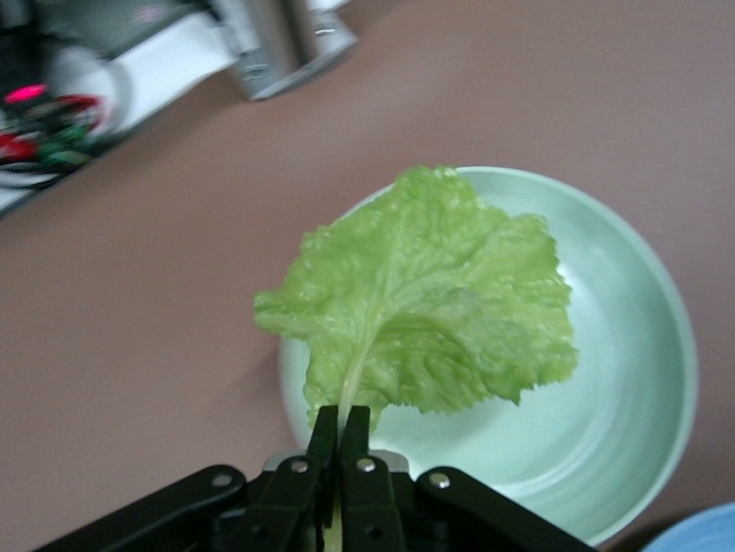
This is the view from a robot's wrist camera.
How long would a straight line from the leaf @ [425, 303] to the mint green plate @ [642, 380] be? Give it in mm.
130 millimetres
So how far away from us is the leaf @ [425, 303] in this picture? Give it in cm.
18.1 centimetres
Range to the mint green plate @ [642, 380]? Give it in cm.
22.4 centimetres
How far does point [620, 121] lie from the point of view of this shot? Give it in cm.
28.4 centimetres
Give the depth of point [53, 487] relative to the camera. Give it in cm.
24.2 centimetres
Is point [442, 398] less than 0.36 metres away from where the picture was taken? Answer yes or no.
Yes
